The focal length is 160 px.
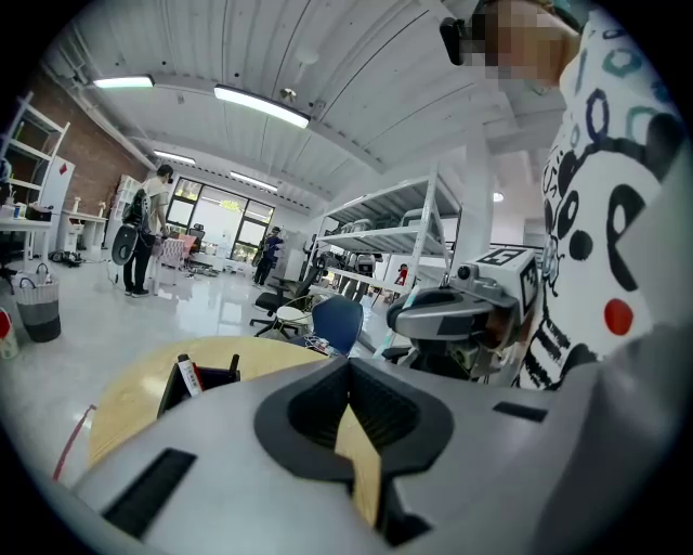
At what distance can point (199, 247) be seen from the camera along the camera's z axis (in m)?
3.99

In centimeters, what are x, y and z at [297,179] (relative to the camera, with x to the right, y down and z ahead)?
(-120.3, -239.4, 363.1)

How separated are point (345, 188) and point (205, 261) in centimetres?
472.0

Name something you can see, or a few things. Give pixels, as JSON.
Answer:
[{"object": "cup", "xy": [200, 382]}]

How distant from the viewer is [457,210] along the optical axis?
4.310 ft

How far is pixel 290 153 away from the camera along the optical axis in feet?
8.83

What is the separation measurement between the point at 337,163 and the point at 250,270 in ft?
13.90

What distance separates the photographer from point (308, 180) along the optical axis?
3.67 metres

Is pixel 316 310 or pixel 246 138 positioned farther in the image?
pixel 246 138

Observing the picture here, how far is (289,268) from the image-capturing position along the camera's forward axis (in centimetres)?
510.3

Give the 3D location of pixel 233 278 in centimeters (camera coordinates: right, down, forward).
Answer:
(-323.2, 6.9, 416.7)

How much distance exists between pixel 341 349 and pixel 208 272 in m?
4.48

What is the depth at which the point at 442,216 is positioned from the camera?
1519 mm

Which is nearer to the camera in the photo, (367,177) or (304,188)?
(367,177)

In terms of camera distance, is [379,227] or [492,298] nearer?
[492,298]

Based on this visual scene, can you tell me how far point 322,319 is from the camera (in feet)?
4.38

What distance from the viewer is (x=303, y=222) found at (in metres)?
5.22

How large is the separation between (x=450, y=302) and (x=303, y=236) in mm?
5428
